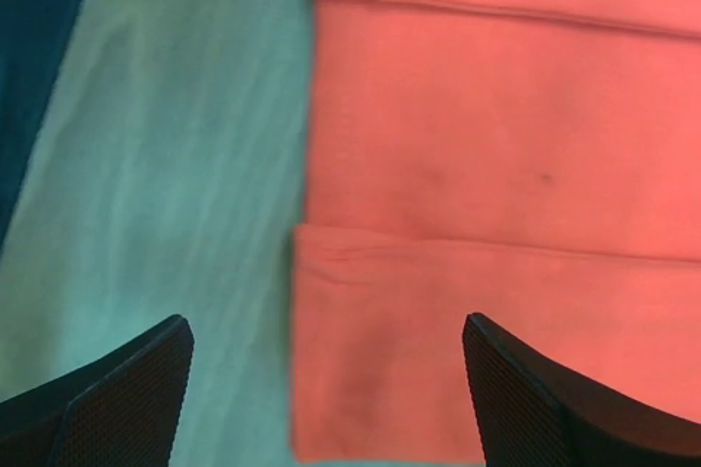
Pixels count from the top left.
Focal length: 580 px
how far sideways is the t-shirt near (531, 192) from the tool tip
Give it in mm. 74 mm to the right
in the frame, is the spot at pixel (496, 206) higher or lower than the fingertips higher
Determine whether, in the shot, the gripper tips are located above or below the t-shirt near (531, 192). below
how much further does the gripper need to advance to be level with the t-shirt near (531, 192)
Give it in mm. 72 mm
